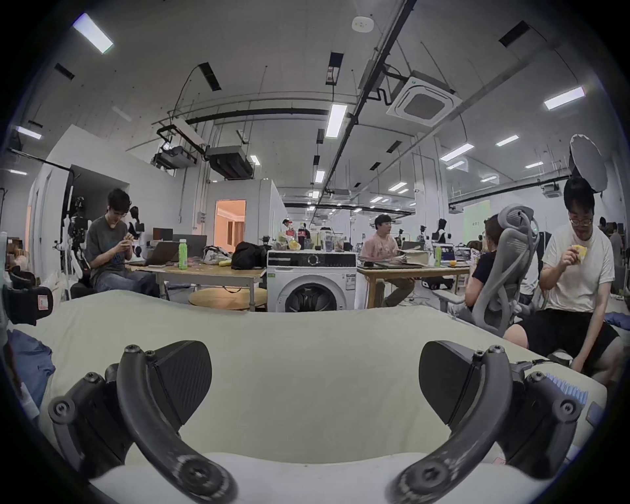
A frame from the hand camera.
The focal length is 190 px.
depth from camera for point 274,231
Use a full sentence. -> The distance from the camera to point 274,231 is 679 centimeters.
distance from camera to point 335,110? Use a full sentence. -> In this image, the depth of point 335,110 is roughly 279 centimeters.
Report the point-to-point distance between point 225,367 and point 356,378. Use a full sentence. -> A straight line from point 225,367 to point 356,378 would be 33 centimeters long.
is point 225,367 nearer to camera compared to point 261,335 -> Yes.
